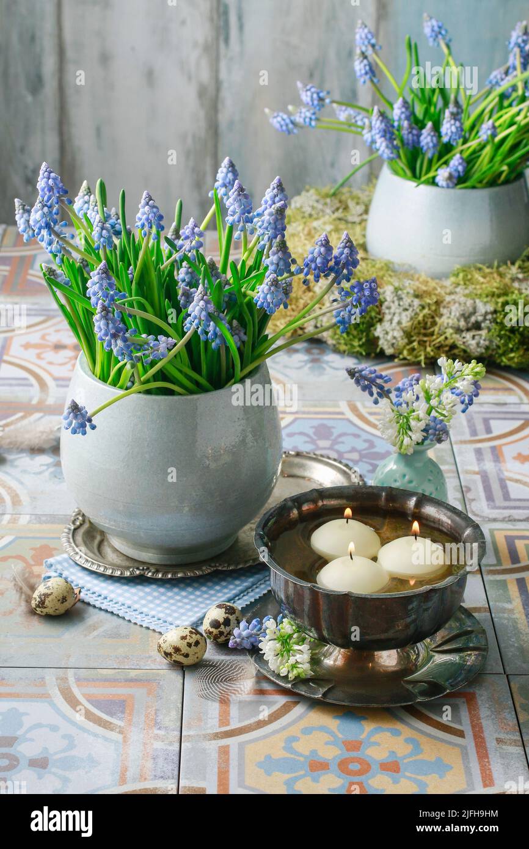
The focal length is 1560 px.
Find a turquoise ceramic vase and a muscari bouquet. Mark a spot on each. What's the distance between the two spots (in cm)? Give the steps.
Turquoise ceramic vase: pixel (413, 473), depth ≈ 117.7 cm
Muscari bouquet: pixel (181, 285), depth ≈ 107.1 cm
Offset in the image plane ≈ 21.5 cm
Depth offset = 117.7 − 107.1 = 10.6 cm
Straight-line distance = √(offset in the image plane² + depth offset²) = √(21.5² + 10.6²) = 24.0 cm
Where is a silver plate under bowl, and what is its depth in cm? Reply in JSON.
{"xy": [237, 553], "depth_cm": 117.6}
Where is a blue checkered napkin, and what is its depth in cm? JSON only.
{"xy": [161, 593], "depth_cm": 112.8}
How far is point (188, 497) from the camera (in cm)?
109.6
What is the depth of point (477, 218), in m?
1.54
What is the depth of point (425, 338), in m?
1.50
